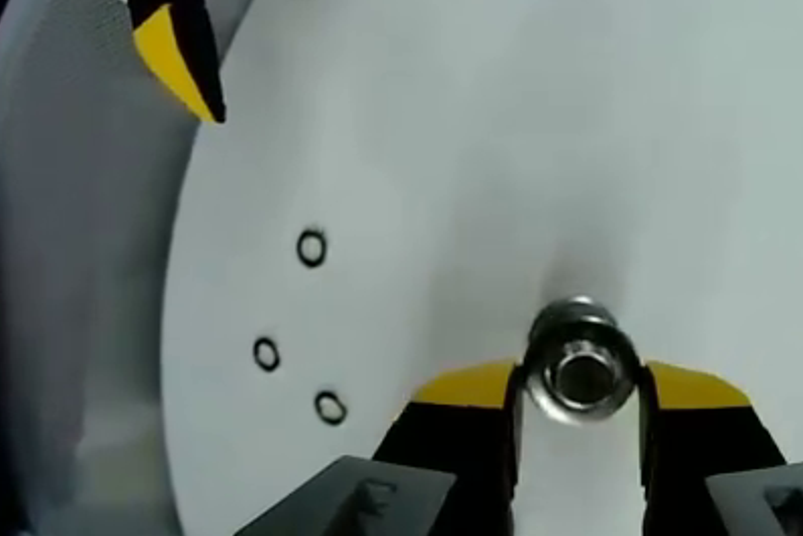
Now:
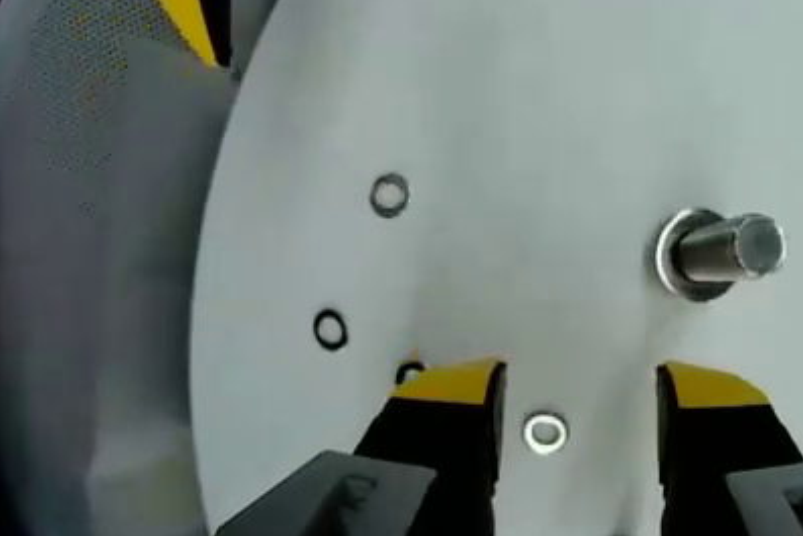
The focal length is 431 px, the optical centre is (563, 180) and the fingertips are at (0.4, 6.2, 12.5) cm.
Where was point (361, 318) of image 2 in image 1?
[290, 346]
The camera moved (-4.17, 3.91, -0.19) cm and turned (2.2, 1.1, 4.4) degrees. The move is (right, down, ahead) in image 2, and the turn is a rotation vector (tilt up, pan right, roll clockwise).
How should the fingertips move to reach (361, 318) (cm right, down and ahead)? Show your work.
In image 1: (290, 346)
Lens distortion: too large to triangulate
Estimated depth ≈ 16.2 cm
Right of the camera ≈ -8.6 cm
Down from the camera ≈ 5.9 cm
From the fingertips = (right, down, depth) - fingertips = (-8.6, 5.9, 16.2) - (0.4, 6.2, 12.5) = (-9.0, -0.3, 3.7) cm
Between the fingers? no
